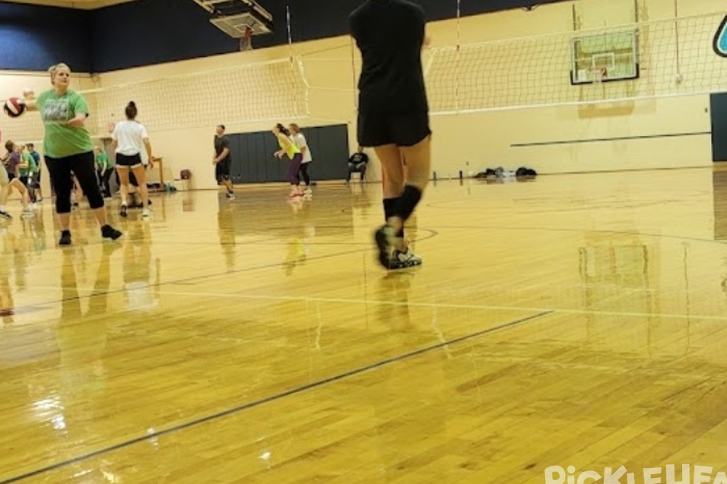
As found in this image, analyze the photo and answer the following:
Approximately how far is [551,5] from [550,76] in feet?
5.46

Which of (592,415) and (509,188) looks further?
(509,188)

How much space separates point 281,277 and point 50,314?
1.28 meters

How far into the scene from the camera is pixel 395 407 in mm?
2207

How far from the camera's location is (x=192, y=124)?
2538cm

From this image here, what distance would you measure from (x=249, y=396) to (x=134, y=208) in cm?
1272

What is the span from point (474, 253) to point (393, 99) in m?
1.23

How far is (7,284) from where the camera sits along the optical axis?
5182 mm

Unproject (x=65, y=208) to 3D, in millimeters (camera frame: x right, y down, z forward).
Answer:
(-2616, -294, 7956)

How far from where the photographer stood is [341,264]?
17.3ft

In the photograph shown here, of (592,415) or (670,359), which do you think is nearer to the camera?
(592,415)

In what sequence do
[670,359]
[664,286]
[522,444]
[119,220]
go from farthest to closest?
[119,220], [664,286], [670,359], [522,444]

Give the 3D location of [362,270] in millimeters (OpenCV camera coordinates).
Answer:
(-6, 153, 4949)

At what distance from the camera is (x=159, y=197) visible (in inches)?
835

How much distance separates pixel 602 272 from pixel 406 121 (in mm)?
1263

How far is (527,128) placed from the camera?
811 inches

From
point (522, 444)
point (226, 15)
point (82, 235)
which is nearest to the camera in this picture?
point (522, 444)

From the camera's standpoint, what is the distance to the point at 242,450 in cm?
194

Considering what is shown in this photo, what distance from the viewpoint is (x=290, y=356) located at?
2854 millimetres

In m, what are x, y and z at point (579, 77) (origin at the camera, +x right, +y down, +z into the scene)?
(4.64, -3.53, 19.46)

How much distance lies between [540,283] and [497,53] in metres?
16.5

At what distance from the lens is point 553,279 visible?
417 cm

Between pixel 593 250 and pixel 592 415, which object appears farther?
pixel 593 250
